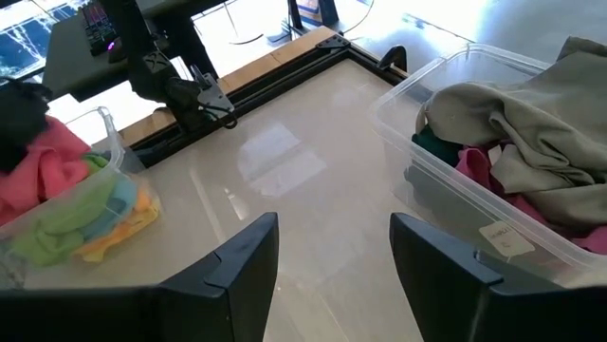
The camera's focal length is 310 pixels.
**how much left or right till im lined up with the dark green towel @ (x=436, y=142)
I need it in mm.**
135 to the right

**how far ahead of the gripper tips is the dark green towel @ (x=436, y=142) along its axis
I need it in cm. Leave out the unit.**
24.6

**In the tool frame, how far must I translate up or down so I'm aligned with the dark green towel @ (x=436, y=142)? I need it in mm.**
36 down

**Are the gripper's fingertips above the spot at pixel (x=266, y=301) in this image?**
yes

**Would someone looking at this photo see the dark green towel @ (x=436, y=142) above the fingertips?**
yes

